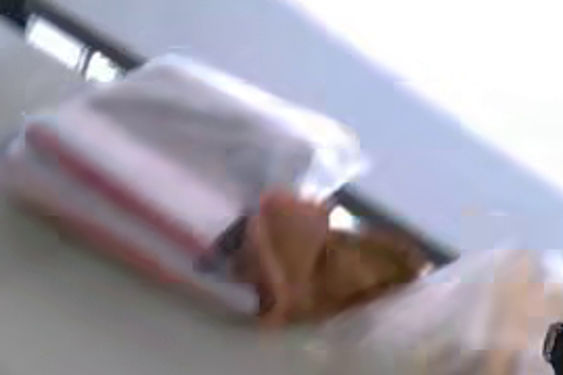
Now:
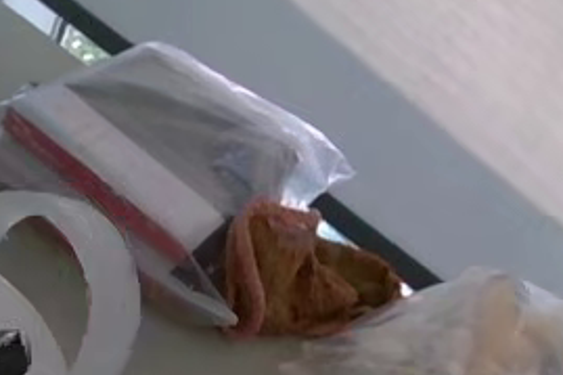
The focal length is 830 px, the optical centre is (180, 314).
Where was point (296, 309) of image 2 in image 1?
[318, 292]
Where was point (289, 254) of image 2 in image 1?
[306, 242]
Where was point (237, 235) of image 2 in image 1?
[253, 228]
